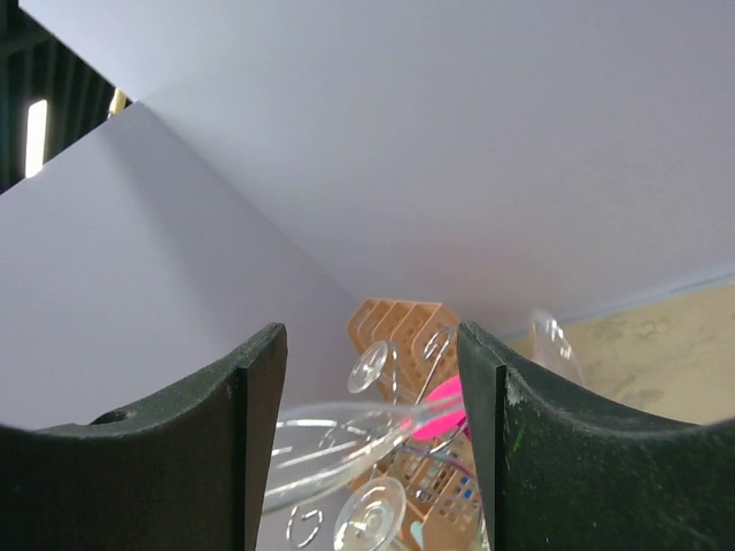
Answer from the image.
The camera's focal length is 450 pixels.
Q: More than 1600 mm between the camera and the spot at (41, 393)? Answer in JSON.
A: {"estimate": false}
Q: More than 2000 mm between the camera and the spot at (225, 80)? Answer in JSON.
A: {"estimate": false}
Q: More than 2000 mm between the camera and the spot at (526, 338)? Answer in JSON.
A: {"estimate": false}
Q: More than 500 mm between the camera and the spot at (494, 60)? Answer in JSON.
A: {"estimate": true}
